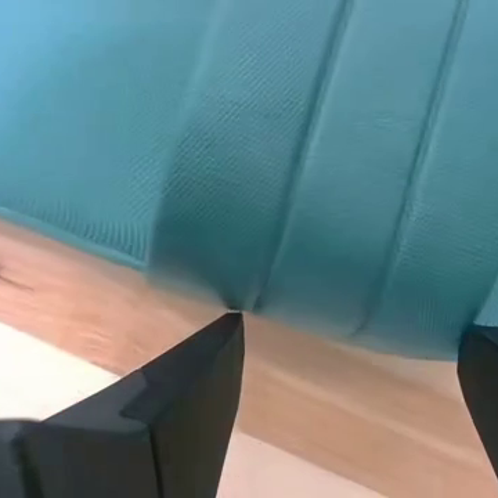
Q: Where does the teal slide sit relative to the end effector, in its frame, along all three axes?
A. right 0.7 cm, down 3.8 cm, back 0.1 cm
B. right 0.7 cm, up 3.8 cm, back 0.1 cm
A: B.
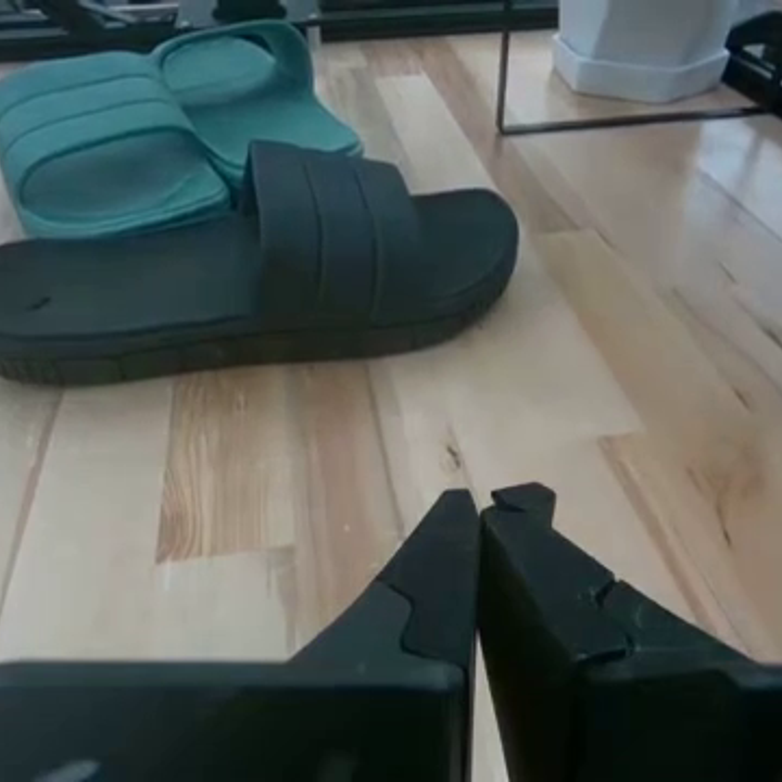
Q: Where does the teal slide at pixel [127, 129] sit relative to the end effector, in its frame, along all three axes?
A. right 15.1 cm, up 5.6 cm, forward 28.4 cm
B. left 15.1 cm, down 5.6 cm, forward 28.4 cm
C. left 15.1 cm, up 5.6 cm, forward 28.4 cm
D. right 15.1 cm, down 5.6 cm, forward 28.4 cm
A: C.
